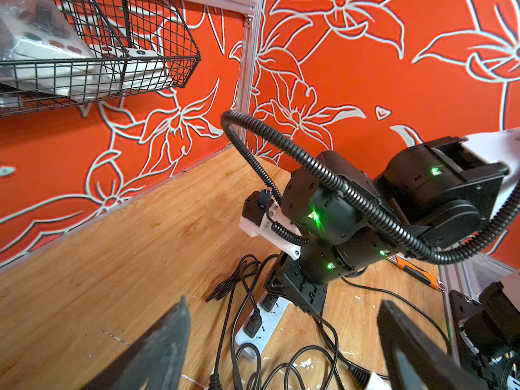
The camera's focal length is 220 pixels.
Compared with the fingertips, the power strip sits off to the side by 19 millimeters to the left.
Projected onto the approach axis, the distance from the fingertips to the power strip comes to 168 millimeters.
